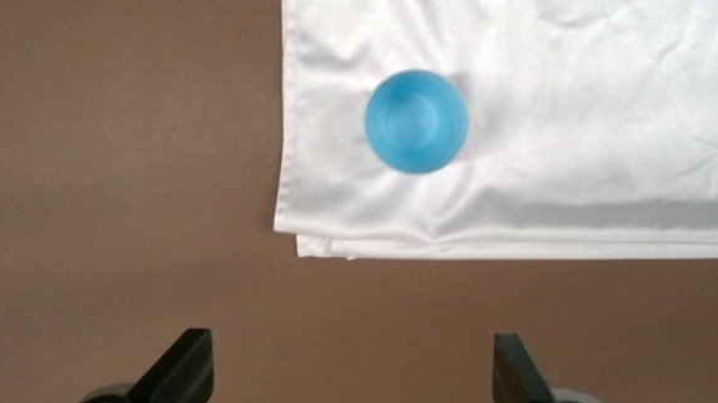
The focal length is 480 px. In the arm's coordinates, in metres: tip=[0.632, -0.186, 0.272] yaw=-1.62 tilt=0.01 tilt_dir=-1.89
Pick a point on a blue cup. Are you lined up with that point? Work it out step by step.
Blue cup: at (417, 115)
Spot straight below the gripper: (369, 216)
Error right in the picture ≈ 0.038 m
Error up in the picture ≈ 0.086 m
Picture right, in the arm's axes = (cos(yaw), sin(yaw)) = (cos(-1.62), sin(-1.62)) = (-0.049, -0.999)
Picture up, in the arm's axes = (-sin(yaw), cos(yaw)) = (0.999, -0.049)
Move = error right × picture right + error up × picture up = 0.038 × (-0.049, -0.999) + 0.086 × (0.999, -0.049) = (0.084, -0.042) m
New position = tip + move = (0.632, -0.186) + (0.084, -0.042) = (0.716, -0.228) m
Length of the move = √(0.084² + (-0.042)²) = 0.094 m
Lined up (within 0.02 m)? 0.094 ≥ 0.02, so no
